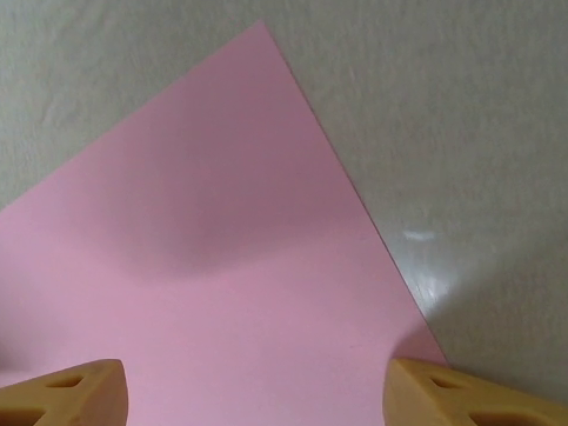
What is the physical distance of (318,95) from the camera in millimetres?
74

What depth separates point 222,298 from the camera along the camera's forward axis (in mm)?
103

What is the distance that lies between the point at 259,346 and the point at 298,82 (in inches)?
2.39

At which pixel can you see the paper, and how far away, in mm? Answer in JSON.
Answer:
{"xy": [235, 287], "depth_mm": 100}

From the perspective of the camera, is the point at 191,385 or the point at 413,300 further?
the point at 191,385

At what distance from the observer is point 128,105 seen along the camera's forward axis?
0.090 meters

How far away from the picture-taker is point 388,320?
0.088 metres

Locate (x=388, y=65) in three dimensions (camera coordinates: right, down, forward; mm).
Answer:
(15, -21, 68)

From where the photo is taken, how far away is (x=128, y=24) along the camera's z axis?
0.268ft

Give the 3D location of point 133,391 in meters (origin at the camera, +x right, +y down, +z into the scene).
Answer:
(-0.046, 0.054, 0.137)

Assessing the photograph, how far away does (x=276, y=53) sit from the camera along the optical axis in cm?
7.4

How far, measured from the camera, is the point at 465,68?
65mm

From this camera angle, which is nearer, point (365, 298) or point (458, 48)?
point (458, 48)

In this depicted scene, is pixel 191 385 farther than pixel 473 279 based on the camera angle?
Yes

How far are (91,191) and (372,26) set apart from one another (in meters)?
0.073

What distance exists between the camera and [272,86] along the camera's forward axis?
0.077 m

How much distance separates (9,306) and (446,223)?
0.452ft
